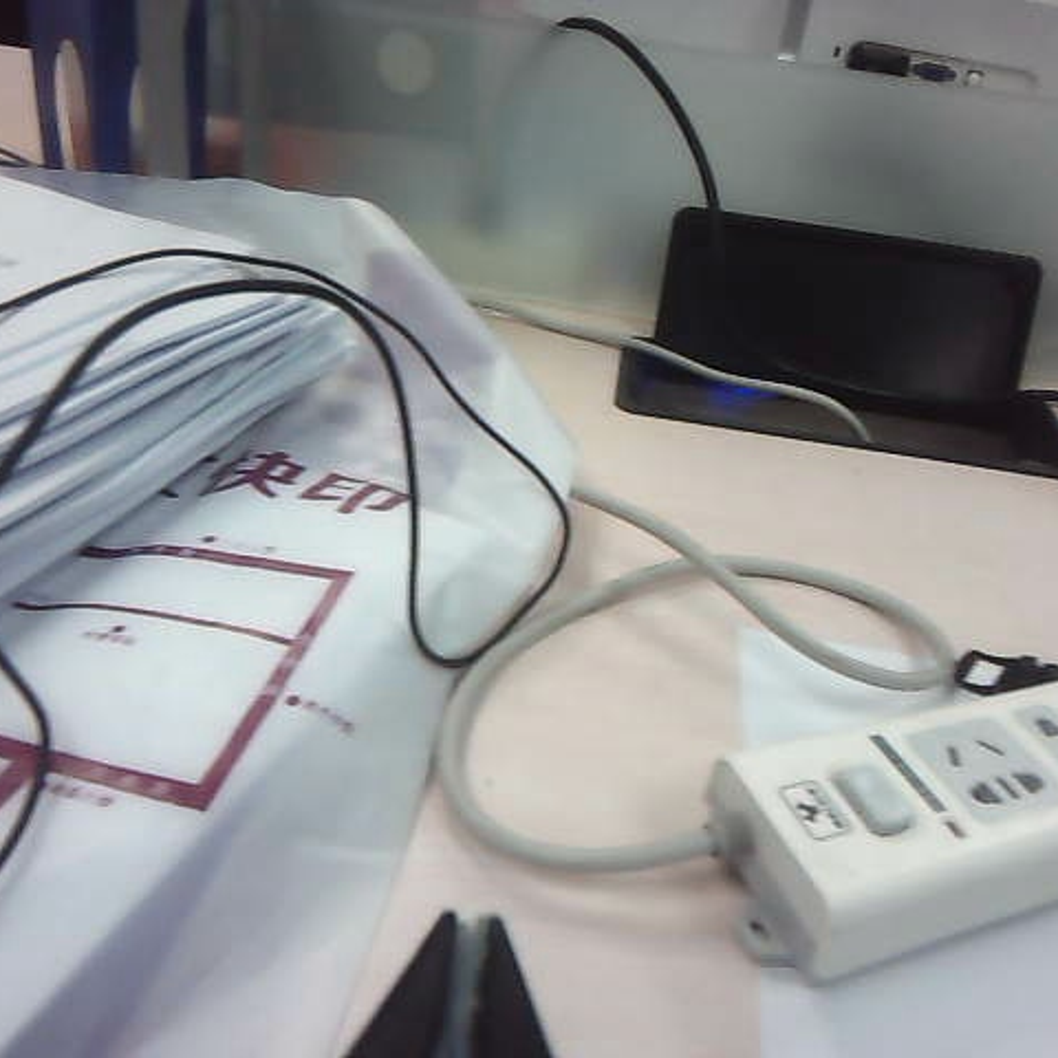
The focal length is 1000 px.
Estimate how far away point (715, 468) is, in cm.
50.0
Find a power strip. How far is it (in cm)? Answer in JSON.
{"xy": [884, 838], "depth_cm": 25.9}
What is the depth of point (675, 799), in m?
0.309
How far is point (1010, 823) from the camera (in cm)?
26.9
